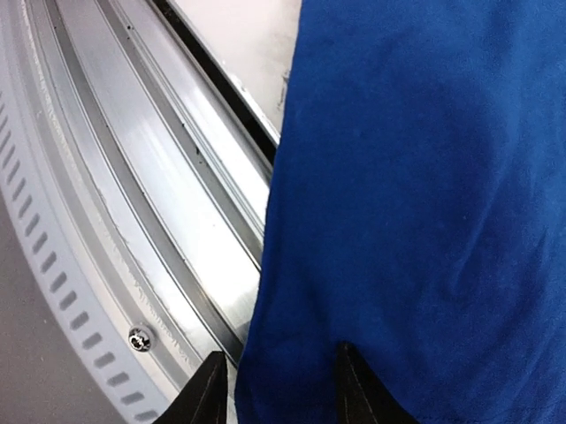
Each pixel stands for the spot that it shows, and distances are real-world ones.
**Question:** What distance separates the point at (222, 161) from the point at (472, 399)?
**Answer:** 12.4 cm

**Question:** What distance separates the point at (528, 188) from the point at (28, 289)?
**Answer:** 22.1 cm

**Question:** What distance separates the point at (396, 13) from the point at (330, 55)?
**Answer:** 2.8 cm

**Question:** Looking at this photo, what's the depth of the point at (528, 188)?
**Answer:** 7.4 cm

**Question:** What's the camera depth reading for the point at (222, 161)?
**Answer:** 9.5 cm

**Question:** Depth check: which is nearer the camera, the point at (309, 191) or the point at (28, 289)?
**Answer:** The point at (309, 191)

